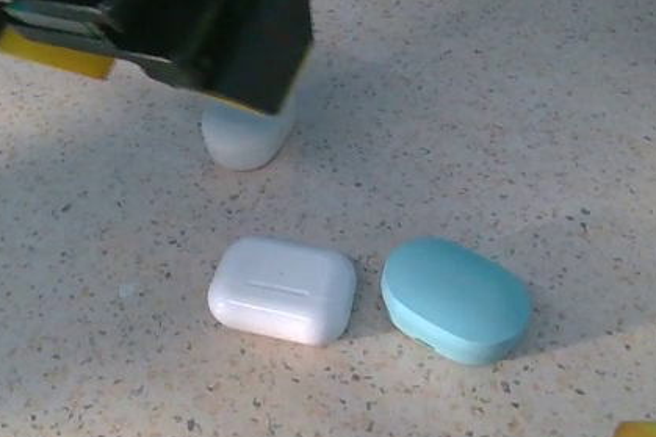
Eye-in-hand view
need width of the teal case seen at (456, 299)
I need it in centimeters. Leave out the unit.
6
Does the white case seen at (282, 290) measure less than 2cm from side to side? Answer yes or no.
No
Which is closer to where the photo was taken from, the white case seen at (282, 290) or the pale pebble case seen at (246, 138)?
white case
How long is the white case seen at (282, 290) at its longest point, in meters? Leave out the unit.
0.06
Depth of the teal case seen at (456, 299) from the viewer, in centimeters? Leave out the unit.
24
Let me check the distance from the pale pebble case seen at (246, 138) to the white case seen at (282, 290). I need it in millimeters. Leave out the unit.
100
